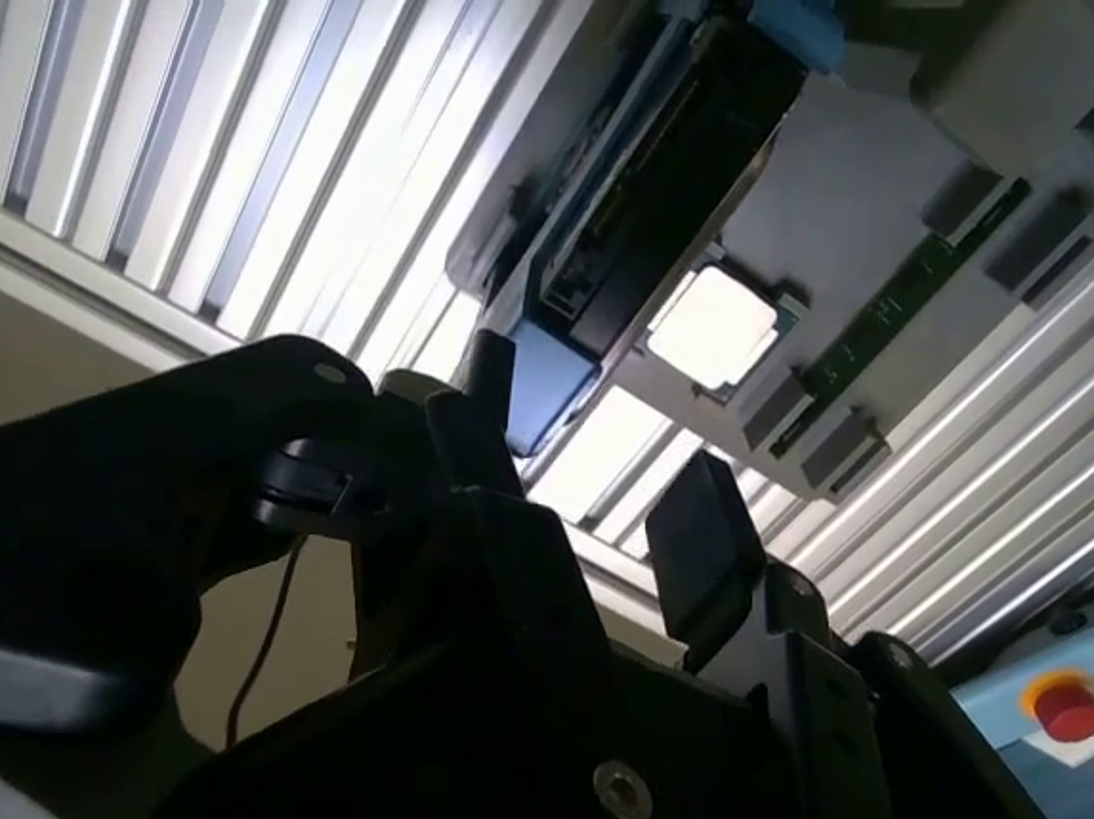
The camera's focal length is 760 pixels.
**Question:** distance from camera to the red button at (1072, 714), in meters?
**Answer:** 0.363 meters from the camera.

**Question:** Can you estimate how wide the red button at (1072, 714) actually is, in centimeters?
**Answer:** 2.8 centimeters

